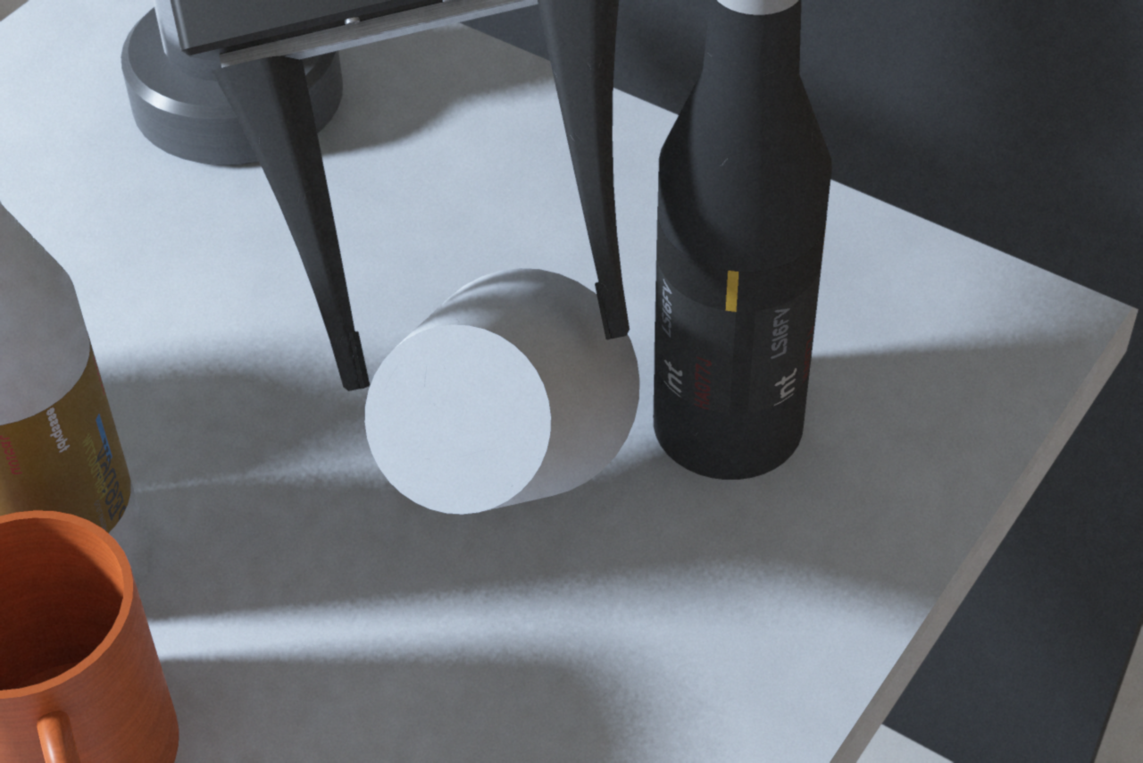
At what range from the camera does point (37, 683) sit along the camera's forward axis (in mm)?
710

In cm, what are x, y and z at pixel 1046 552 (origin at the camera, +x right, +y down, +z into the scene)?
(31.2, 11.2, 130.6)

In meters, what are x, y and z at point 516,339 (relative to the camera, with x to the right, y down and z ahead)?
(-0.017, -0.013, 0.627)

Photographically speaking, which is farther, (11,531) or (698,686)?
(698,686)

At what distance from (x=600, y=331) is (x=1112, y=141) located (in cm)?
46.2

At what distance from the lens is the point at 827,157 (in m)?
0.680

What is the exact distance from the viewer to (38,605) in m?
0.687

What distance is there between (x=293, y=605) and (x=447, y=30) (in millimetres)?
338

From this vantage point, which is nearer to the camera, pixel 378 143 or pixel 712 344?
pixel 712 344

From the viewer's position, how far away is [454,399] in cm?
62.6

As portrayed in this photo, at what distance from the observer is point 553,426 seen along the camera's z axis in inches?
24.57

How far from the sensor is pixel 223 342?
0.824m

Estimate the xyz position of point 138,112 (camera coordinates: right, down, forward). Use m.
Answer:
(-0.194, -0.121, 0.893)

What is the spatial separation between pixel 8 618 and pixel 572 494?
215 millimetres

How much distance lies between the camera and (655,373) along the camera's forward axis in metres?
0.762

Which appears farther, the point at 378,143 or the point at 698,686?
the point at 378,143

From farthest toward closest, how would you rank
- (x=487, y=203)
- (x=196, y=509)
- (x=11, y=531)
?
(x=487, y=203) → (x=196, y=509) → (x=11, y=531)

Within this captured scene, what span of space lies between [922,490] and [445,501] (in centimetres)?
22.3

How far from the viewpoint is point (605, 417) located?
2.254 feet

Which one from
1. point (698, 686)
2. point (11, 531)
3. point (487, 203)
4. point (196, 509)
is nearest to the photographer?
point (11, 531)

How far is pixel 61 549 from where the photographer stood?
2.180ft

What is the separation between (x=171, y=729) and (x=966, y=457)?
1.049 feet
